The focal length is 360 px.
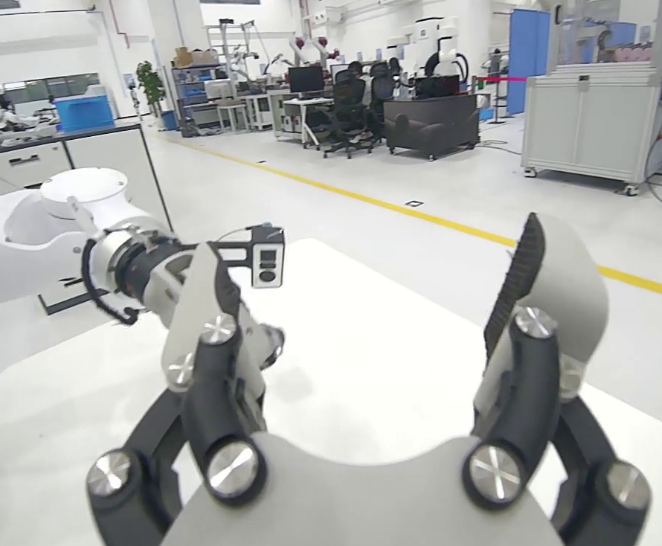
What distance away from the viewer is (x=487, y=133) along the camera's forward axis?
5.111 meters

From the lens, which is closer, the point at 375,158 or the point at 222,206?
the point at 222,206

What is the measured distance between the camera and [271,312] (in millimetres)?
627

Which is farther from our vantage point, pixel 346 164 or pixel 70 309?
pixel 346 164

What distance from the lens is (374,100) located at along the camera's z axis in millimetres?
4968

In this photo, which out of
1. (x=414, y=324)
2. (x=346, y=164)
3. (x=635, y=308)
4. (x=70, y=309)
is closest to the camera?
(x=414, y=324)

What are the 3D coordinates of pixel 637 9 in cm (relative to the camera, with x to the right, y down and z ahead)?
(225.7, -191.6, 212.2)

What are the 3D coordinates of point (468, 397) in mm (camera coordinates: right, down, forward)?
(161, 143, 415)

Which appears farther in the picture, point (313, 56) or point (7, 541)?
point (313, 56)

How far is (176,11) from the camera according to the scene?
4.783 meters

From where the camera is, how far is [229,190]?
4.016m

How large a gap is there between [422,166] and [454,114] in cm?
86.7

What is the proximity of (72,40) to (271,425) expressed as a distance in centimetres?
888.8

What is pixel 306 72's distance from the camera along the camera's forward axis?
202.21 inches

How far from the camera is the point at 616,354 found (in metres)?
1.290

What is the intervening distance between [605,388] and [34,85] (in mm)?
9058

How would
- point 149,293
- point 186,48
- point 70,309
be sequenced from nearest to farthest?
point 149,293 → point 70,309 → point 186,48

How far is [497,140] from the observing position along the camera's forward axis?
4.651m

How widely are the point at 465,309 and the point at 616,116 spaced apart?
82.58 inches

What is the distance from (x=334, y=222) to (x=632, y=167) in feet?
7.555

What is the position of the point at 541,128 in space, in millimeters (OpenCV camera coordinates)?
(1865, -1266, 2864)

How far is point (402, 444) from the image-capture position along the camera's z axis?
0.381 m

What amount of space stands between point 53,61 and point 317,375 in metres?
8.795
